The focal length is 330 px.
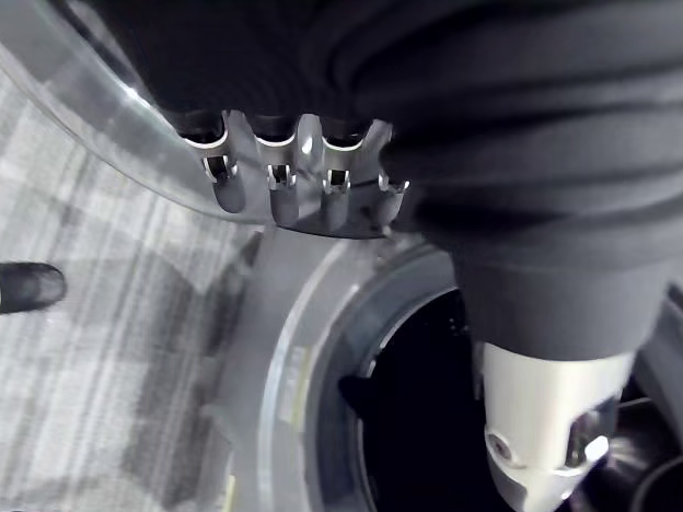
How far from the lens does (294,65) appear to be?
0.238ft

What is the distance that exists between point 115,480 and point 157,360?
7.61 inches

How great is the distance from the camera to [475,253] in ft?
0.22

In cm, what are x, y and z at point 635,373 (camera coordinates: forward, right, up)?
(19.8, 18.4, -7.4)

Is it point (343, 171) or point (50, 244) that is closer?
point (343, 171)

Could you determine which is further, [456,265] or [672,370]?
[672,370]

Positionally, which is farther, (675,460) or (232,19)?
(675,460)

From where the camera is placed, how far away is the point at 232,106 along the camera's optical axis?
97 mm

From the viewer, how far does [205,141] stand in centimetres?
13.7

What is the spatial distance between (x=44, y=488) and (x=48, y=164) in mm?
472

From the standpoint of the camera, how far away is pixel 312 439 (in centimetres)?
36.3

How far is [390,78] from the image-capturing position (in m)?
0.06

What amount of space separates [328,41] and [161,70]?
0.05m

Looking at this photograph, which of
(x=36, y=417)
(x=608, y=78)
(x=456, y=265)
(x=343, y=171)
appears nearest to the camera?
(x=608, y=78)

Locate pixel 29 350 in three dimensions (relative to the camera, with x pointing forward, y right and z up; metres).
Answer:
(0.486, -0.454, -0.138)

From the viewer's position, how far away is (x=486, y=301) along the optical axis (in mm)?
74

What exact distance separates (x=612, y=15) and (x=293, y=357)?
378 mm

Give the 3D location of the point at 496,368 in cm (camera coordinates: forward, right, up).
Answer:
(8.0, 3.9, -2.8)

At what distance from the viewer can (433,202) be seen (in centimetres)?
6.8

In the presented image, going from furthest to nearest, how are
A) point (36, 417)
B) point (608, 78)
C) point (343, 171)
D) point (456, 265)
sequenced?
point (36, 417), point (343, 171), point (456, 265), point (608, 78)

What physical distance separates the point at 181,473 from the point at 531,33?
28.38 inches

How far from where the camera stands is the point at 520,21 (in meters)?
0.05

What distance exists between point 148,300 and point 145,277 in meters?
0.04
